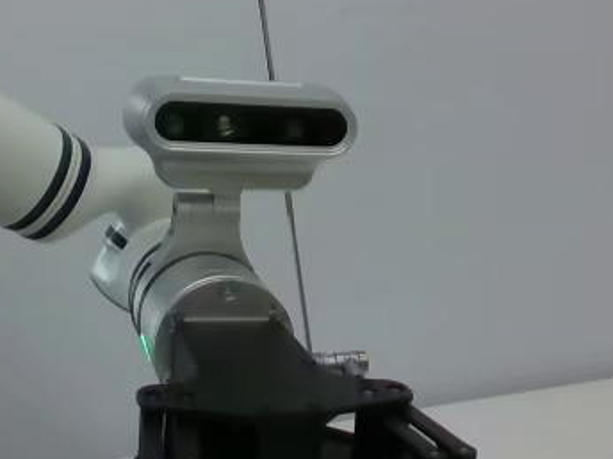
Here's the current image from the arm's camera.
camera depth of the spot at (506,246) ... 88.3 centimeters
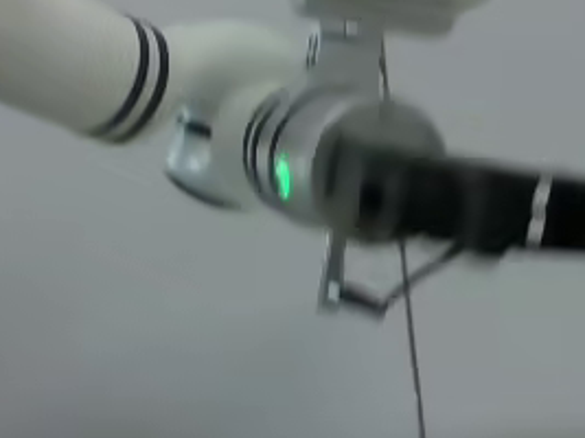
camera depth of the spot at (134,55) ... 55.6 centimeters
